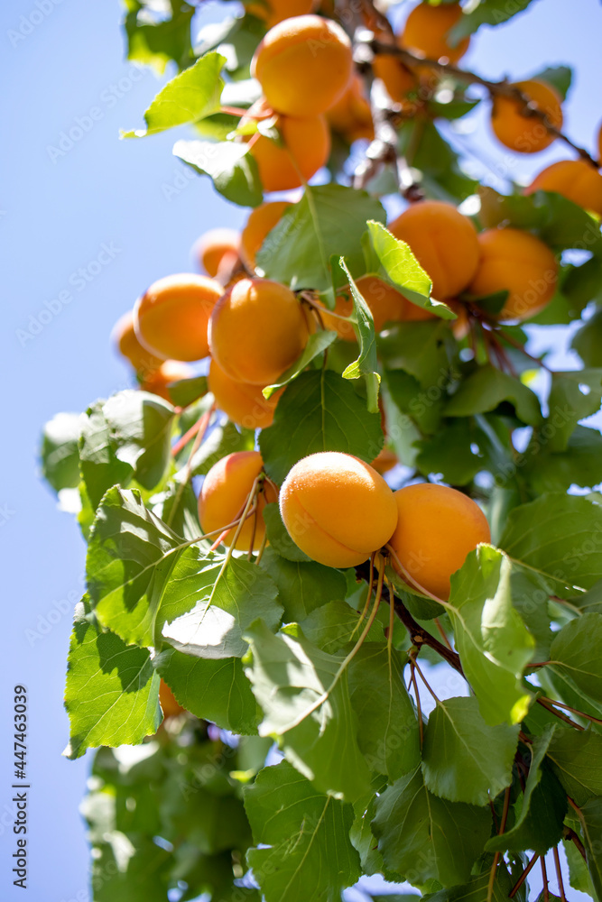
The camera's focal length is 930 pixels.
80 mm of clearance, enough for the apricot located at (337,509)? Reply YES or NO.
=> YES
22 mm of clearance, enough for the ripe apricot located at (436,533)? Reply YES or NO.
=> NO
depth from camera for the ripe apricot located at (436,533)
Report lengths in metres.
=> Roughly 0.370 m.
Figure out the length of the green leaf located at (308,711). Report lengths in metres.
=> around 0.070 m
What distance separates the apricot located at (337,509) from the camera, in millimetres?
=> Around 357 mm.
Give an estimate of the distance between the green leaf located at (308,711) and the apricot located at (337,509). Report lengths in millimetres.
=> That's roughly 78 mm.
